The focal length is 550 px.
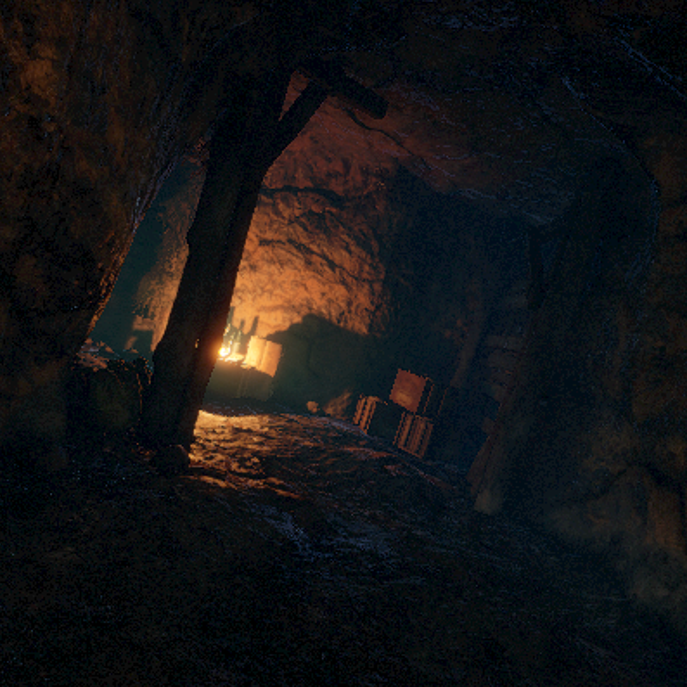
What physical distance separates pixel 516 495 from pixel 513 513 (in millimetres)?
239

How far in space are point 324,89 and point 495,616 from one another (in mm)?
5319

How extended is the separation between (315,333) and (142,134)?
6.68 m

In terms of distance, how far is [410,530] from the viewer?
5568 millimetres

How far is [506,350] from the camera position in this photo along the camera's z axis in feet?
29.5

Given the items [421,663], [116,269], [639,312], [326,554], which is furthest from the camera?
[639,312]

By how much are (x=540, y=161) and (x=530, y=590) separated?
5.53m

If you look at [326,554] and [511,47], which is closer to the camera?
[326,554]

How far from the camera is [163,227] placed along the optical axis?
9.63 m

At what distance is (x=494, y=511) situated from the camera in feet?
22.7

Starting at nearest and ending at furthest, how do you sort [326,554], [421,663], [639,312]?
[421,663] < [326,554] < [639,312]

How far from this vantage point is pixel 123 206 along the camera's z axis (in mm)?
4198

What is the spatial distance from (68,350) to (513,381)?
5438 millimetres

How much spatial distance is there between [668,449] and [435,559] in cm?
240

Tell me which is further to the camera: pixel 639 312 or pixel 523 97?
pixel 523 97

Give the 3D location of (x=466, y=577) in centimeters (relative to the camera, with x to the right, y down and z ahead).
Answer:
(99, 189, 434)

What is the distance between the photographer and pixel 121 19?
142 inches

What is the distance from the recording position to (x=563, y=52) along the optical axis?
504 cm

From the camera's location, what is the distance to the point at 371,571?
402 centimetres

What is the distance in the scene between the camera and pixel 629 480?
19.4ft

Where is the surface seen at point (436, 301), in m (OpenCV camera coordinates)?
(1.78, -0.76, 10.78)

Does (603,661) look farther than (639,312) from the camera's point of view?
No

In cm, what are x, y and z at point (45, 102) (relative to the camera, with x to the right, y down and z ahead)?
(-162, -129, 311)
